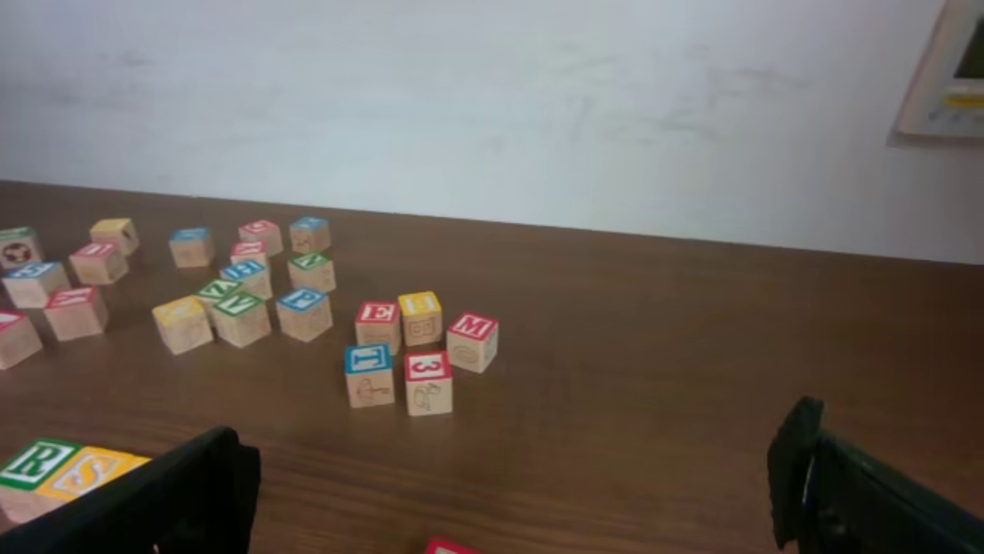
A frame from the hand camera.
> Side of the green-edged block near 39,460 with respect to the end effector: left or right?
In this image, the green-edged block near 39,460 sits on the gripper's left.
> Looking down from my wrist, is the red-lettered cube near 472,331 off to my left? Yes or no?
yes
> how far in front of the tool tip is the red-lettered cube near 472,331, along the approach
The forward distance from the fingertips along the gripper's axis to the red-lettered cube near 472,331 is 10.0 inches.
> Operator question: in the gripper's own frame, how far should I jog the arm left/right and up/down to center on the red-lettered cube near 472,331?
The sideways and vertical offset from the gripper's axis to the red-lettered cube near 472,331 is 0.5 inches left and 4.9 inches down.
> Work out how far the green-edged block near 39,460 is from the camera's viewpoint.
In this image, the depth of the green-edged block near 39,460 is roughly 10.4 inches.
